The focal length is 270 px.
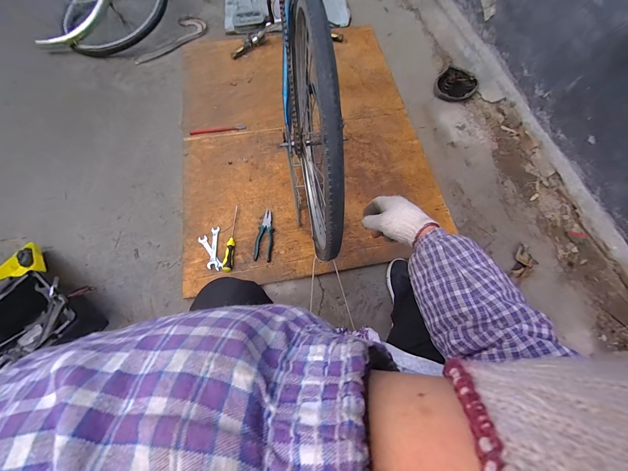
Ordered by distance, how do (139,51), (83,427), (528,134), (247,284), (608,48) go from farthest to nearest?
1. (139,51)
2. (528,134)
3. (608,48)
4. (247,284)
5. (83,427)

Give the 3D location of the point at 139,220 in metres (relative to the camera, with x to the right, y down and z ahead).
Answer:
(-0.651, -0.055, 1.012)

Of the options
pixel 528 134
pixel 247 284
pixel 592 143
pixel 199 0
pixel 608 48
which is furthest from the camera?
pixel 199 0

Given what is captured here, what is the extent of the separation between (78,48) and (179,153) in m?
0.884

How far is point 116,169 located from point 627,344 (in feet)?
6.353

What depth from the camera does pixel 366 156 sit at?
112.2 cm

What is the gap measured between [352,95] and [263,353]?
53.56 inches

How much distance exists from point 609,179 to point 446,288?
3.425 ft

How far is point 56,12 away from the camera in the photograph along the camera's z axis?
141.7 centimetres

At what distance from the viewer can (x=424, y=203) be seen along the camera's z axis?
1.030 metres

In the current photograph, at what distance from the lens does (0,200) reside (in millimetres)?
1045

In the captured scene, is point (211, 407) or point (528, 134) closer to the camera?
point (211, 407)

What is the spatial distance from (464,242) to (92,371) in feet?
1.396

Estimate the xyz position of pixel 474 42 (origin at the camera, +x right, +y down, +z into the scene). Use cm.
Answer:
(76.1, -91.5, 128.6)

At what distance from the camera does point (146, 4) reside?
4.502ft

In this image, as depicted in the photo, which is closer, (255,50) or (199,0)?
(255,50)

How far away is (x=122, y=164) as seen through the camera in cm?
110.2

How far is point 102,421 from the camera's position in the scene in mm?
71

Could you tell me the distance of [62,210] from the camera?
3.329 feet

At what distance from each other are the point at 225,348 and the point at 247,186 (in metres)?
1.025

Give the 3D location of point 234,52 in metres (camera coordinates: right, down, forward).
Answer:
(-0.389, -0.888, 1.318)

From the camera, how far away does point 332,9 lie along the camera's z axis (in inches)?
57.68

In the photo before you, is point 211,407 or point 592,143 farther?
point 592,143
